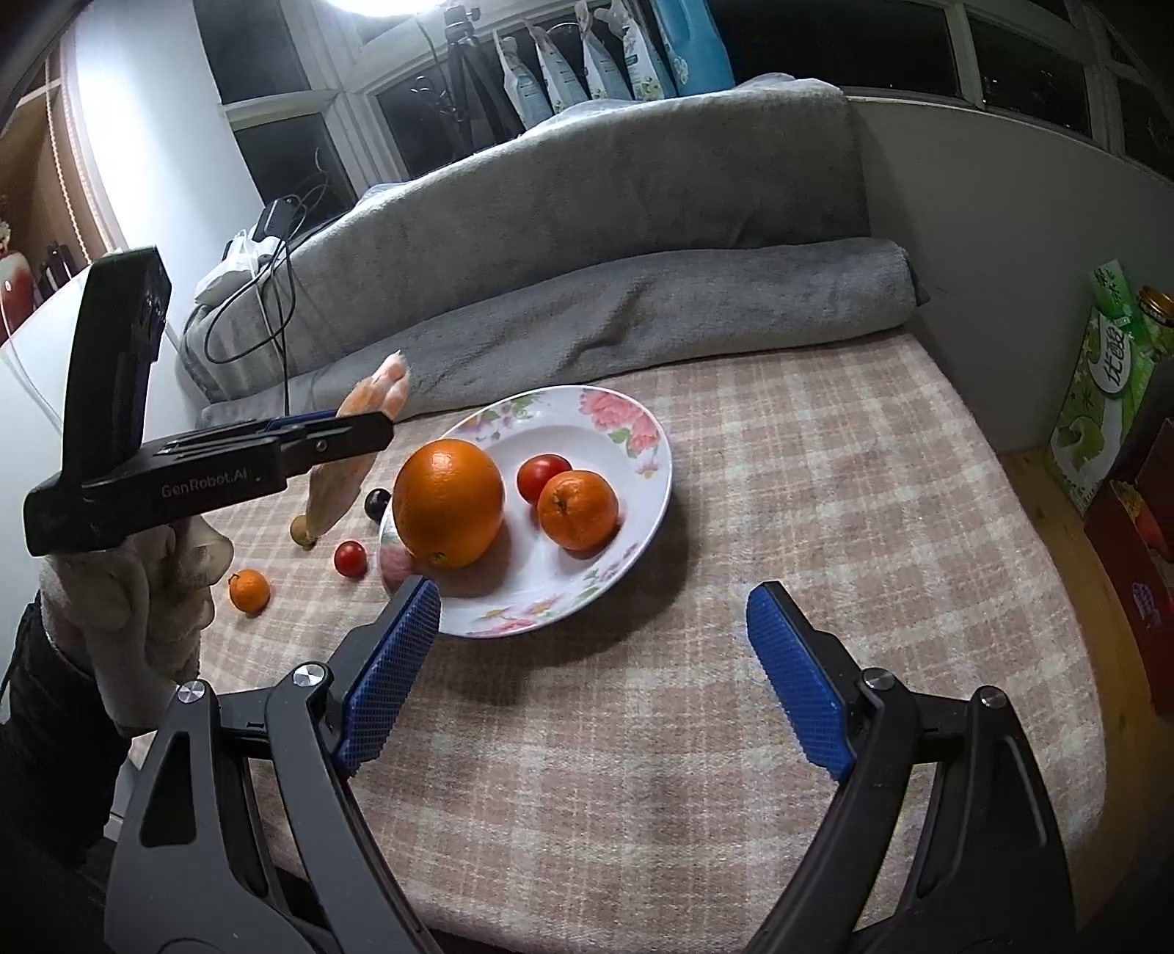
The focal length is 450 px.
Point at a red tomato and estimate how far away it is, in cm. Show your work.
Location: (540, 468)
Edges: (520, 493), (557, 456)
Span in pixels = √((557 - 520)² + (493 - 456)²) = 52 px
Actual span ≈ 3.0 cm
Distance = focal length · actual span / span in pixels = 450 · 3.0 / 52 = 26.0 cm
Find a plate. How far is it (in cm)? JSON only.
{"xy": [527, 584], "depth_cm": 22.8}
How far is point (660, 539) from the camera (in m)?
0.232
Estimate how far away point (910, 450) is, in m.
0.215
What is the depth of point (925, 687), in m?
0.129
